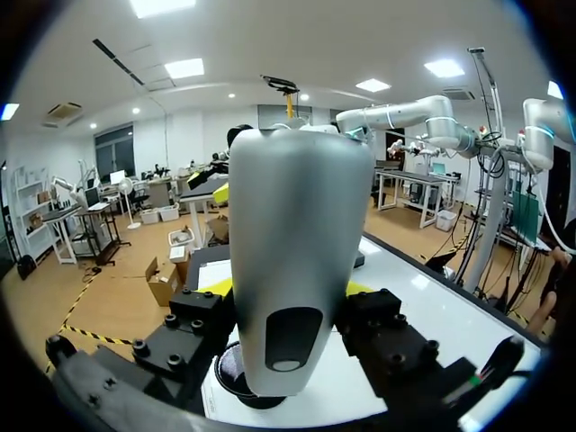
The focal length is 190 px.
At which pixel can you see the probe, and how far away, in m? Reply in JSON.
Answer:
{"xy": [289, 234], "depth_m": 0.062}

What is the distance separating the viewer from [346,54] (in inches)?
81.25

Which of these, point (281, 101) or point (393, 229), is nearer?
point (393, 229)

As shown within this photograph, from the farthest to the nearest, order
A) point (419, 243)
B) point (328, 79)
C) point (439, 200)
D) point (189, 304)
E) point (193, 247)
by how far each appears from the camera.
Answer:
point (328, 79) → point (439, 200) → point (419, 243) → point (193, 247) → point (189, 304)

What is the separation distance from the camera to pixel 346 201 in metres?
0.062

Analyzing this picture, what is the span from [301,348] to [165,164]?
5622mm

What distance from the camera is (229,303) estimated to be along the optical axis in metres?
0.086

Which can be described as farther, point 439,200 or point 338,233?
point 439,200

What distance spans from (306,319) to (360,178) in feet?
0.201

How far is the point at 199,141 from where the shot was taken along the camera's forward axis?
4.342m

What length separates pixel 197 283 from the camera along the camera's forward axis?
0.442 meters

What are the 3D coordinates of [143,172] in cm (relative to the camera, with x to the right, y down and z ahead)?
(-392.9, -103.0, 402.8)

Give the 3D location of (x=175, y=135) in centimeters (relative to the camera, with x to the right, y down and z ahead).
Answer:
(-290.8, -194.4, 406.6)

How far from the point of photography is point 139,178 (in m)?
4.147

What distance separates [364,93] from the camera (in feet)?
12.437

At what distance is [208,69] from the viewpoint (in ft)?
7.622

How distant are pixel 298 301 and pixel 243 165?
55 mm

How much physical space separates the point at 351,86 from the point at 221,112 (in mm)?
3328
